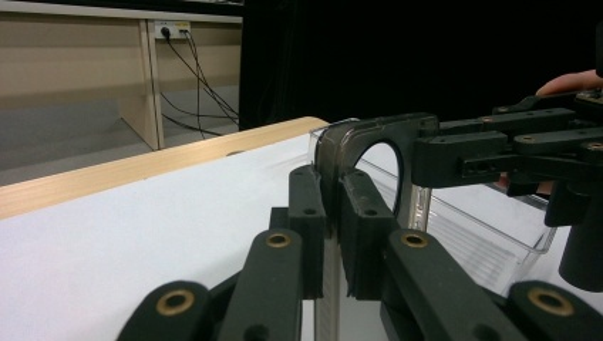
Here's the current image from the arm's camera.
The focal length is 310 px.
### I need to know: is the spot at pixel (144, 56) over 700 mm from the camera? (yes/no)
Yes

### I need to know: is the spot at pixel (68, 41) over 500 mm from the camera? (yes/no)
Yes

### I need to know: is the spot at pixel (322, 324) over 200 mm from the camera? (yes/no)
No

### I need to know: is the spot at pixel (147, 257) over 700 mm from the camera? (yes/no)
No

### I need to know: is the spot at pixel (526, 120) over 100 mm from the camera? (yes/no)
Yes

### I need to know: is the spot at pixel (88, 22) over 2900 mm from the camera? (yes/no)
No

